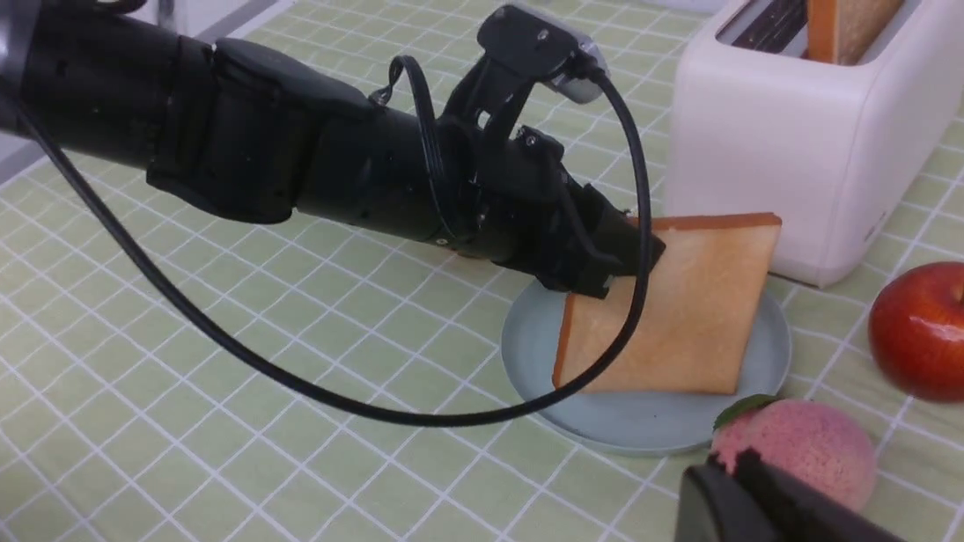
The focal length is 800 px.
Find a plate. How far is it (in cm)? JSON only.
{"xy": [633, 423], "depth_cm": 51.1}
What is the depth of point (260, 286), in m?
0.694
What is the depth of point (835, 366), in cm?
51.2
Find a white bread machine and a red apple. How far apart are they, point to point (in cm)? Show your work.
White bread machine: at (805, 137), depth ≈ 46.6 cm
Red apple: at (915, 326), depth ≈ 44.8 cm
Offset across the image ≈ 12.2 cm
Depth offset = 46.6 - 44.8 = 1.8 cm
Distance = √(offset across the image² + depth offset²) = √(12.2² + 1.8²) = 12.3 cm
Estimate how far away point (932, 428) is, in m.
0.471
